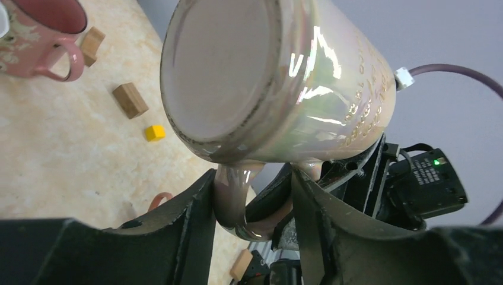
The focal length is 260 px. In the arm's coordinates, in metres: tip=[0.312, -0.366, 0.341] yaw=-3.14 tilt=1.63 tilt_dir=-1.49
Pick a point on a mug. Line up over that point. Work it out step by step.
Mug: pixel (39, 32)
Where the gripper would land: below the picture
Error right in the picture ≈ -0.162 m
Error up in the picture ≈ 0.212 m
Picture right, in the arm's axes = (cos(yaw), sin(yaw)) = (cos(-3.14), sin(-3.14)) = (-1.000, -0.002)
Picture up, in the arm's axes = (-sin(yaw), cos(yaw)) = (0.002, -1.000)
Move = error right × picture right + error up × picture up = -0.162 × (-1.000, -0.002) + 0.212 × (0.002, -1.000) = (0.162, -0.212) m
Goal = tip + move = (0.312, -0.366) + (0.162, -0.212) = (0.474, -0.578) m
Length of the move = √(0.162² + (-0.212)²) = 0.267 m
Lined up before the move (within 0.02 m)? 0.267 ≥ 0.02, so no
